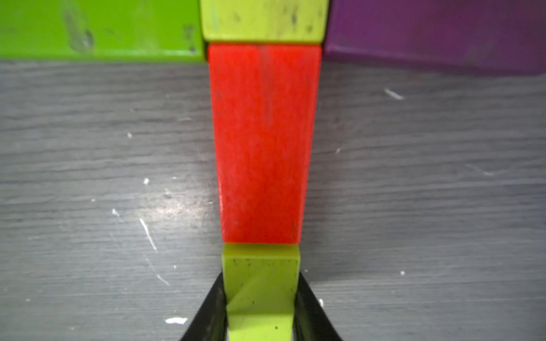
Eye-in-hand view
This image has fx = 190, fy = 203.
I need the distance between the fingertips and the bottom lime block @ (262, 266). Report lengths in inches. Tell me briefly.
Something like 1.2 inches.
